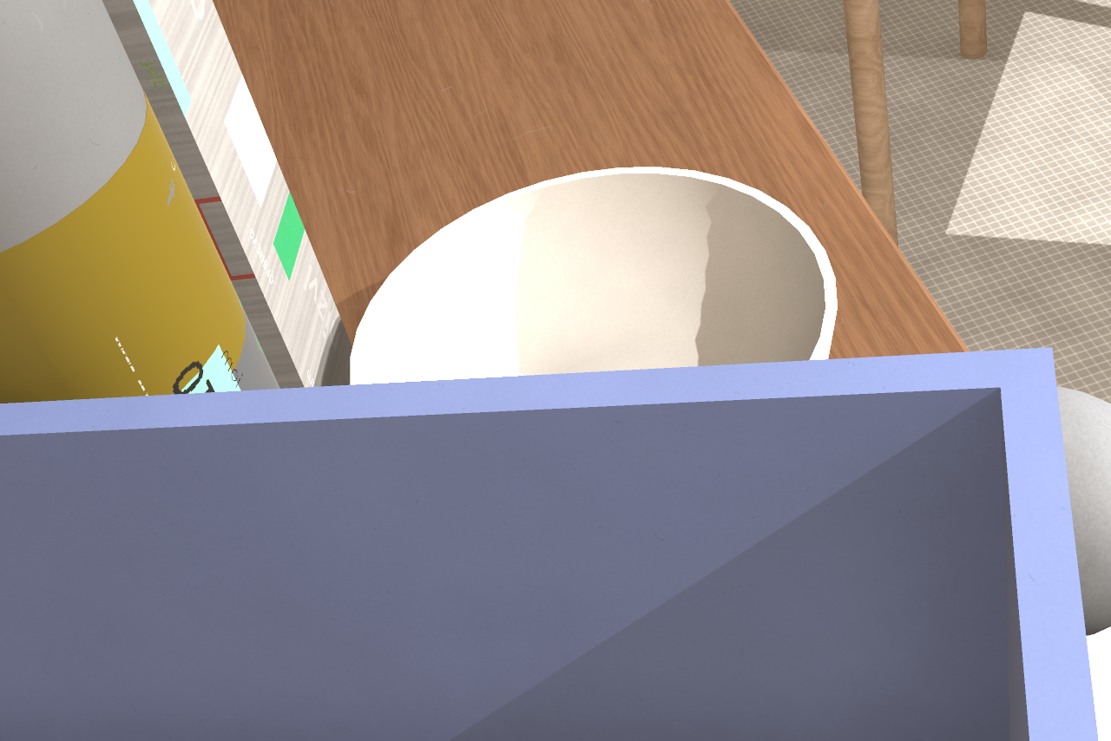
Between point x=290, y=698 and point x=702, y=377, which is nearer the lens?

I'd say point x=702, y=377.

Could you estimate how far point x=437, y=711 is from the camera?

Around 35.6 centimeters.

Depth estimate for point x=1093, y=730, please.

It's 21.4 centimeters away.

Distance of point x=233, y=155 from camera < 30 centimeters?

Nope.

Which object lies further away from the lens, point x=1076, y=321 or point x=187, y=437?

Point x=1076, y=321 is more distant.

